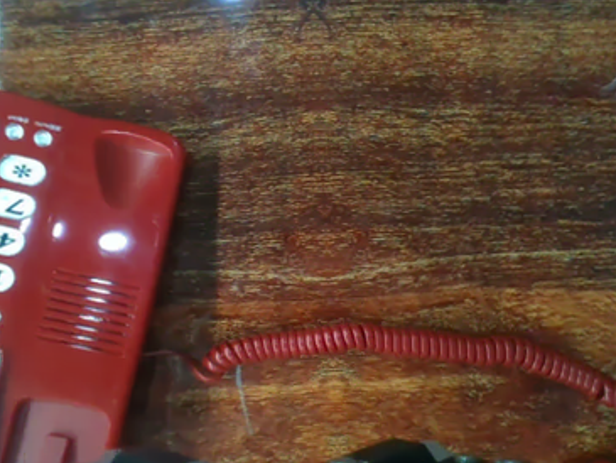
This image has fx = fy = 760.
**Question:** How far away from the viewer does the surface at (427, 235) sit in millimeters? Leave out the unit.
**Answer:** 428

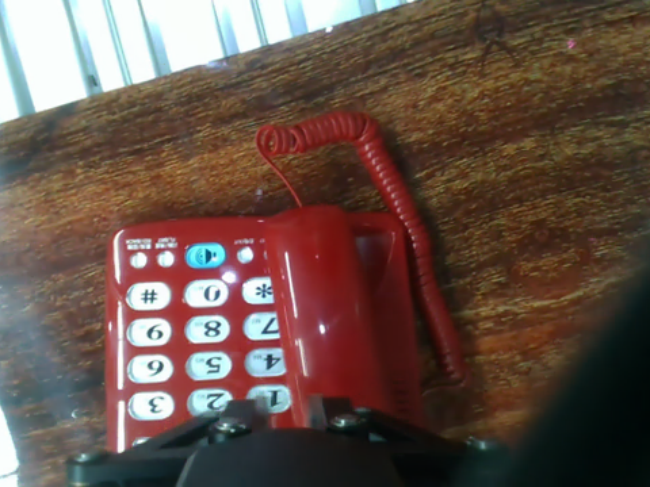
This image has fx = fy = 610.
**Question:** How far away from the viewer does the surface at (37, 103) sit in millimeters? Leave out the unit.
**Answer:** 336

